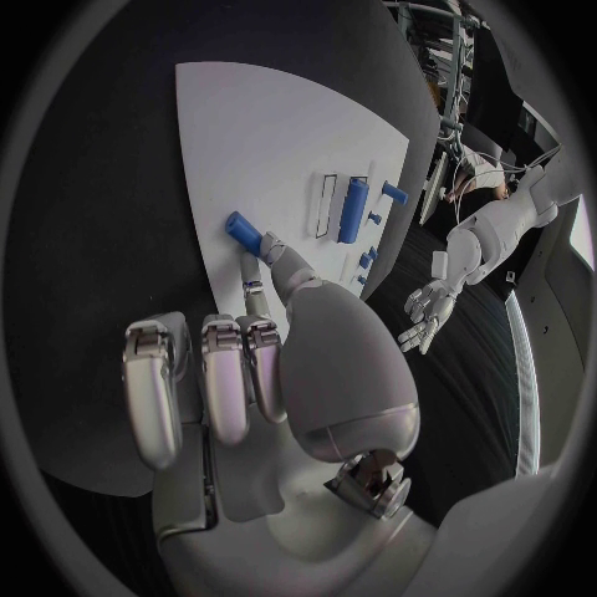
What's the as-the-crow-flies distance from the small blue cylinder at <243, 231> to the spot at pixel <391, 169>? 28.6 cm or so.
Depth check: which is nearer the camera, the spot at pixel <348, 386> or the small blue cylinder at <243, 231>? Looks like the spot at pixel <348, 386>.
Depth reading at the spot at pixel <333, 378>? The camera is 5.4 cm from the spot at pixel <333, 378>.
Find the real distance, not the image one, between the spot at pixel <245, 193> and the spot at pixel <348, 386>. The distance is about 11.7 cm.
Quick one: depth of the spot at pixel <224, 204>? Estimated at 10.4 cm.
